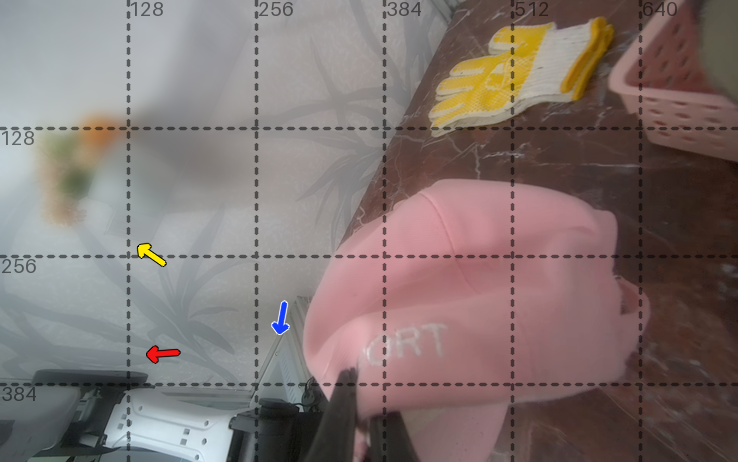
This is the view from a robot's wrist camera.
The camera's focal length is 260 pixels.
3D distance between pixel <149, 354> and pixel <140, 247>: 23.6 centimeters.
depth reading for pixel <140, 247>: 49.8 centimeters.
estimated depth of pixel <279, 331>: 68.4 centimeters.
